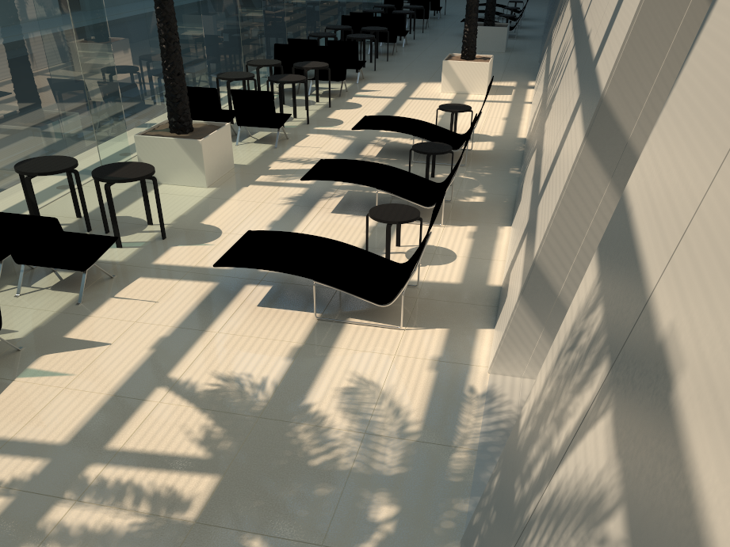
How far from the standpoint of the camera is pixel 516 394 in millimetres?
5411

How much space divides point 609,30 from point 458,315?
261 centimetres

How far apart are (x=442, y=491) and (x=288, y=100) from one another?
12.0 m

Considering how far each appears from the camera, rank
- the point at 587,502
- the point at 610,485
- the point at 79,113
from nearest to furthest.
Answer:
the point at 610,485 → the point at 587,502 → the point at 79,113

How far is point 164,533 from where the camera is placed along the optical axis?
4.02 meters

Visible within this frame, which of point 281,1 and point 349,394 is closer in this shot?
point 349,394

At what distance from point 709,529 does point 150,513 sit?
374cm

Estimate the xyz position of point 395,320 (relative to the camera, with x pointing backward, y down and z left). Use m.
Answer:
(-6.52, 0.44, -0.28)

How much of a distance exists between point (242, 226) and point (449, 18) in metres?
22.5

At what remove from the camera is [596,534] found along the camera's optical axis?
172cm

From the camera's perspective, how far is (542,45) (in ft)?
69.5

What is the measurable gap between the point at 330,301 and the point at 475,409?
216 cm

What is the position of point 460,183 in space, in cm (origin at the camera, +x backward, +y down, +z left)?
(-1028, -127, -136)

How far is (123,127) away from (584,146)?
287 inches

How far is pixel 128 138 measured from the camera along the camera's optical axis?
10215 mm

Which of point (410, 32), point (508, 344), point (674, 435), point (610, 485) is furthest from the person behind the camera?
point (410, 32)

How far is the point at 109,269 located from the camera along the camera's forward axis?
7.50 meters

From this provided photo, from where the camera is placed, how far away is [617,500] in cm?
166

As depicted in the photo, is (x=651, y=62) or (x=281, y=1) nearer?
(x=651, y=62)

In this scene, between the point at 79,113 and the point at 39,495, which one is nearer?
the point at 39,495

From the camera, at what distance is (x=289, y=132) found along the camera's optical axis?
12.8 m

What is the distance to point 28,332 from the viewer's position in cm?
626

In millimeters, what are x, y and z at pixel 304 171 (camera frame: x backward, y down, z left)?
(-10727, -1490, 898)
